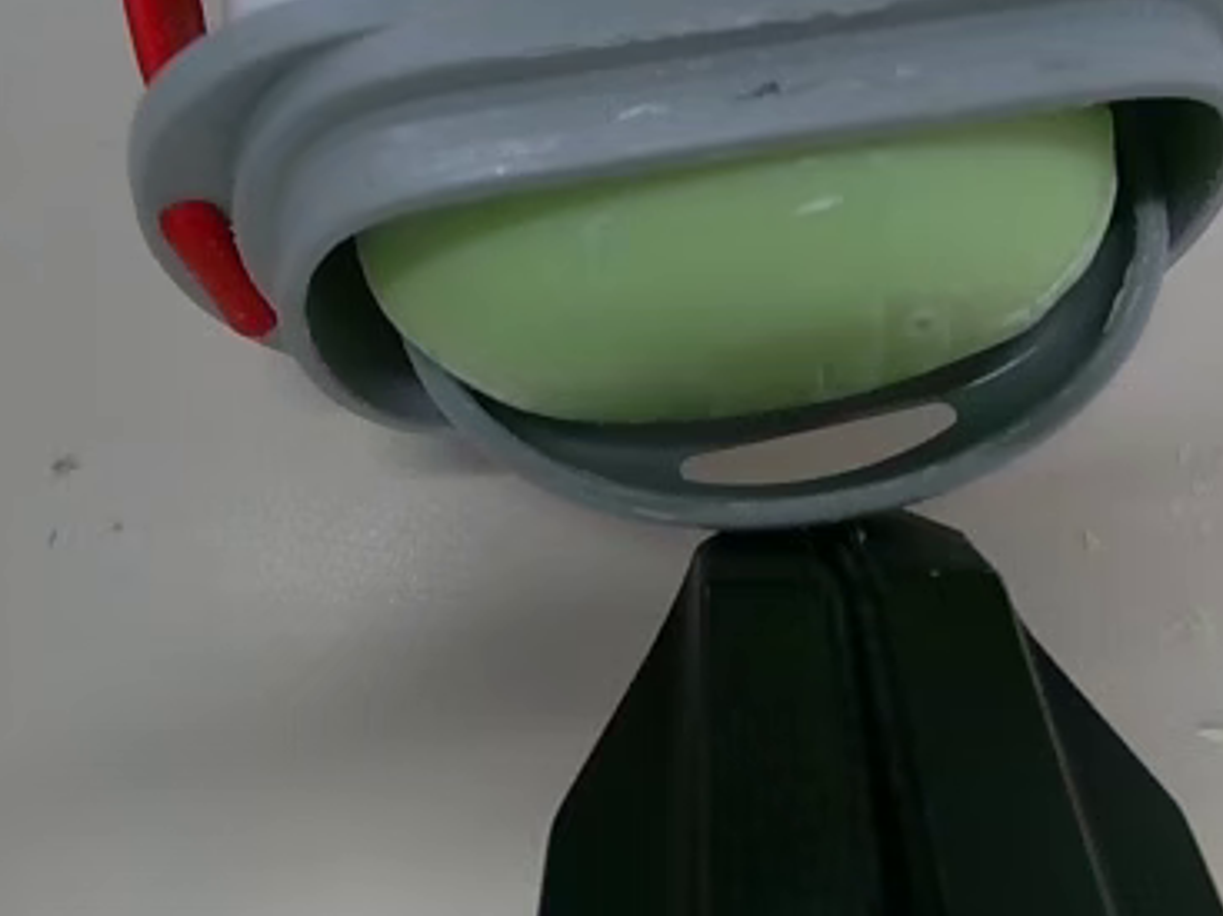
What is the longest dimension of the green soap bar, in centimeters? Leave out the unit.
4.1

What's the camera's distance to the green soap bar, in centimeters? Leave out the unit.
7.3

